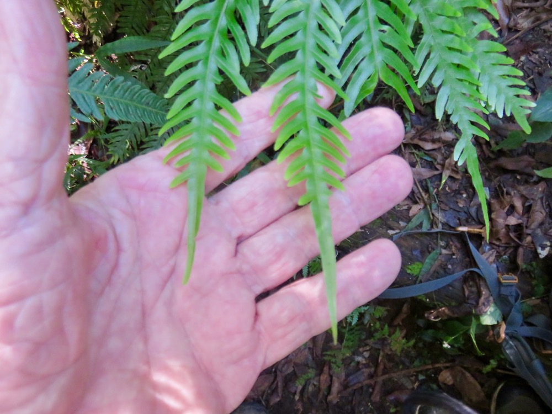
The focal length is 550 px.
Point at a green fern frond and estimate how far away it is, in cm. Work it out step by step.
Pixel: (113, 96)
Endpoints: (69, 80), (164, 115)
Span in the image = √((164 - 69)² + (115 - 80)²) = 101 px
Physical span ≈ 10.0 cm
Depth = focal length × physical span / span in the image = 550 × 10.0 / 101 = 54.5 cm
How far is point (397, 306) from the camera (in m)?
0.73
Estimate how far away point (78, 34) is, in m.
0.69
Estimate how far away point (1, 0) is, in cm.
38.5
